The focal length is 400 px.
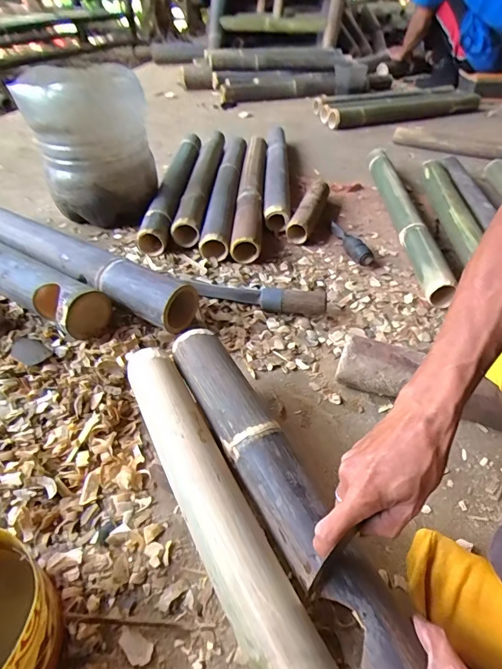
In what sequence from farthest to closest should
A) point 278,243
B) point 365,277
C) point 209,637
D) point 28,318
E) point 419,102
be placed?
point 419,102 → point 278,243 → point 365,277 → point 28,318 → point 209,637

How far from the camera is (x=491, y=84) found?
1485 mm

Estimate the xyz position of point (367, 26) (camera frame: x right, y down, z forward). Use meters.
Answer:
(0.583, -1.547, 2.016)

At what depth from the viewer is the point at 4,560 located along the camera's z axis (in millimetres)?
370

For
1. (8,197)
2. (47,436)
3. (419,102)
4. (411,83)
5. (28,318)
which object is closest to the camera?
(47,436)

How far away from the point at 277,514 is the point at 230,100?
4.949 ft

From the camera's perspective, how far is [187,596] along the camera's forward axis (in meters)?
0.382

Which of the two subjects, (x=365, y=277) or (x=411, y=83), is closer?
(x=365, y=277)

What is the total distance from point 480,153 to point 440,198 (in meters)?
0.377

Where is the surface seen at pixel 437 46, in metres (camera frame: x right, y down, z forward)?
(0.671, -1.040, 1.450)

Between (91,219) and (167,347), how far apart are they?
45.3 cm

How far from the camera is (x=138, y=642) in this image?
14.08 inches

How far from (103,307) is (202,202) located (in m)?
0.363

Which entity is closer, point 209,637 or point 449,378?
point 449,378

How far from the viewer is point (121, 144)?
0.781 meters

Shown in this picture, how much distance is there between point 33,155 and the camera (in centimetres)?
128.6

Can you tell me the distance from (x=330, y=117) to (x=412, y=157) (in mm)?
323

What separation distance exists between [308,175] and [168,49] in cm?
163.7

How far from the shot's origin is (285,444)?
16.04 inches

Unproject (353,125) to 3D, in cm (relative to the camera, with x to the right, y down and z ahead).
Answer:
(33.2, -67.4, 129.8)

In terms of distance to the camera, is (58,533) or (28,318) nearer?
(58,533)

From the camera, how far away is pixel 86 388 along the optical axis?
53.1 centimetres

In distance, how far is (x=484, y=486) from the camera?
1.534 feet
